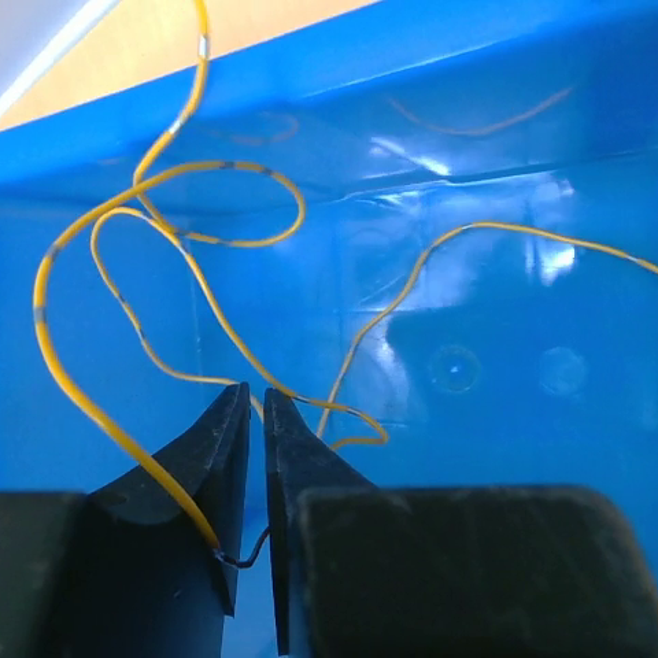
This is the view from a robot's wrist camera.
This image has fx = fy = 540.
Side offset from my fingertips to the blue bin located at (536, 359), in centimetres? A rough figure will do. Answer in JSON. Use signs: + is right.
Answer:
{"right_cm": 9}
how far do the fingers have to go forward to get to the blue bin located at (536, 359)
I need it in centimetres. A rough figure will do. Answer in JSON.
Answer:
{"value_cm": 2}
